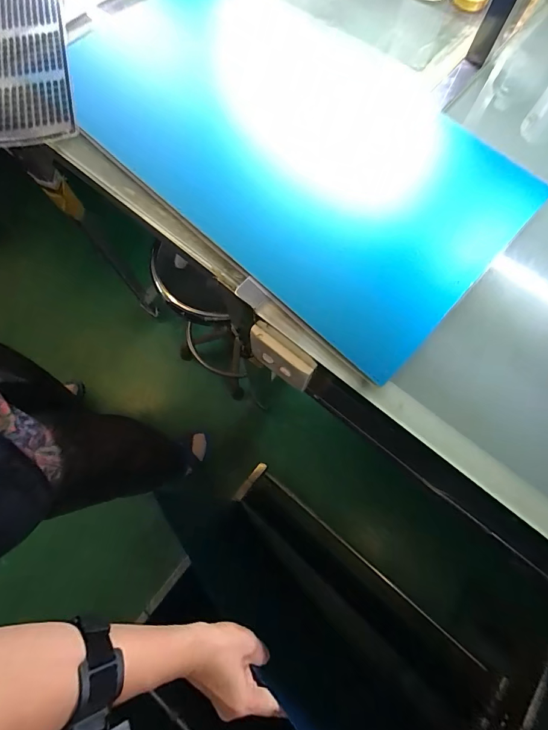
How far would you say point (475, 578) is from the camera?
97.1 cm

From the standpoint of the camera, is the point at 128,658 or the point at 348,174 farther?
the point at 348,174

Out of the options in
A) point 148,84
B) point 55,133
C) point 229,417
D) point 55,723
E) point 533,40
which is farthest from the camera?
point 229,417

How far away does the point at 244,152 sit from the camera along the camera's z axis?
0.84 metres

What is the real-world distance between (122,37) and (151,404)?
103.1cm

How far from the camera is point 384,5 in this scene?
1.770 feet

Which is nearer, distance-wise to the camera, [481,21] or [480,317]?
[480,317]

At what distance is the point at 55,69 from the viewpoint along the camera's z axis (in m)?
0.47

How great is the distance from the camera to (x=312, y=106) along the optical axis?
667 millimetres

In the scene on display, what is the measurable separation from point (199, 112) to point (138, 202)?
57.0cm

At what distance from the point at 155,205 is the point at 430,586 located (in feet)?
3.93

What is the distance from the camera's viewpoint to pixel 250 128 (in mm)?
787

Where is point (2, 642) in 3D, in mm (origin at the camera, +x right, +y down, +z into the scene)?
(-208, 212, 275)

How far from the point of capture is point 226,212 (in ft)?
3.17

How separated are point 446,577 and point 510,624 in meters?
0.17

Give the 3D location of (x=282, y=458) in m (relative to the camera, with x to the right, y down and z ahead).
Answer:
(0.028, 0.301, 1.122)

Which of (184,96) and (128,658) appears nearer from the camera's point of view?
(128,658)

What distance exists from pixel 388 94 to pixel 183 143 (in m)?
0.55

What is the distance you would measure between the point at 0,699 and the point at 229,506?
59.3cm

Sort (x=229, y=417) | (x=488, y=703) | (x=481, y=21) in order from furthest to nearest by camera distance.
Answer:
(x=229, y=417)
(x=488, y=703)
(x=481, y=21)

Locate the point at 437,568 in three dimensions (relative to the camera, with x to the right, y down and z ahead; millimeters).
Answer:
(481, 599, 1024)

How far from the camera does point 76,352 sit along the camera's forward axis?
4.410 feet

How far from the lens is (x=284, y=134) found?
0.76 m
